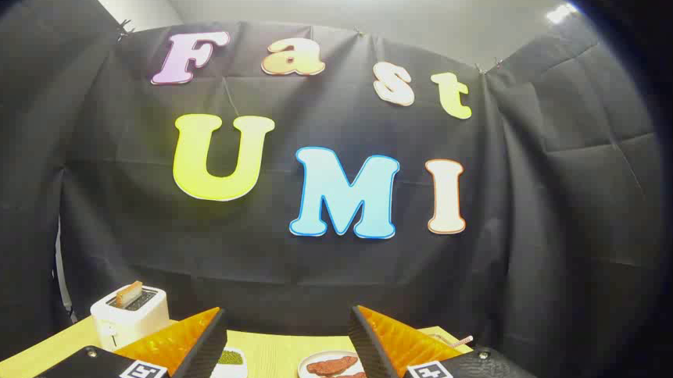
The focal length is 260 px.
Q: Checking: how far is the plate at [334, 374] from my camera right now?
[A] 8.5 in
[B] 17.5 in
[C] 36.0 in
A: B
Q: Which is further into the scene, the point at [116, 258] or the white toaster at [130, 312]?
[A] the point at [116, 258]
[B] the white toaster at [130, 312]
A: A
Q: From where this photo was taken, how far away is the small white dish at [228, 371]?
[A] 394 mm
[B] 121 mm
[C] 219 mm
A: A
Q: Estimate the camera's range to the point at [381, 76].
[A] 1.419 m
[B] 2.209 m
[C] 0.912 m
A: C
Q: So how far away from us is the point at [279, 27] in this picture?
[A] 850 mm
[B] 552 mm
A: A
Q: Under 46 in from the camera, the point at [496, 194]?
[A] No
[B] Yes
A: B
